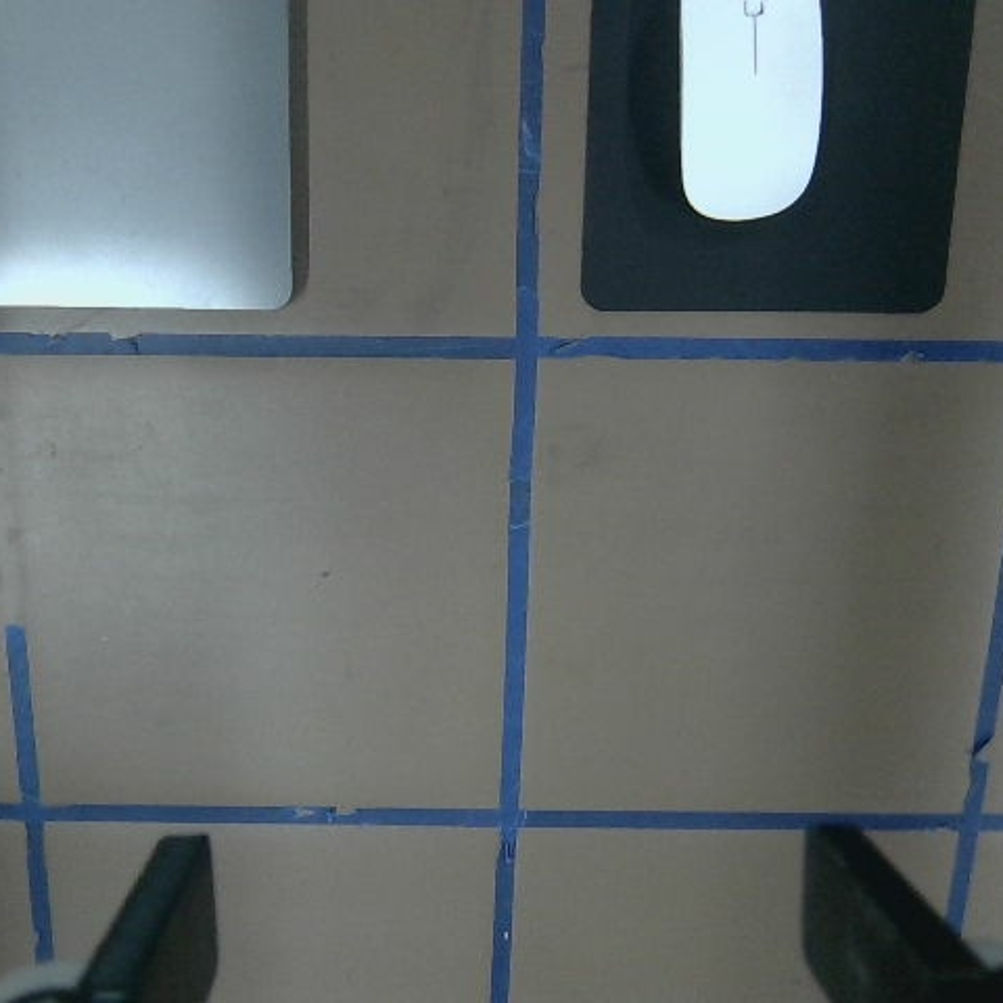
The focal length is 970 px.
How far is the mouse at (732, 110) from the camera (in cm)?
40.2
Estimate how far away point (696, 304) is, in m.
0.442
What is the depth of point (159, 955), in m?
0.118
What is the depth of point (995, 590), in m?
0.473
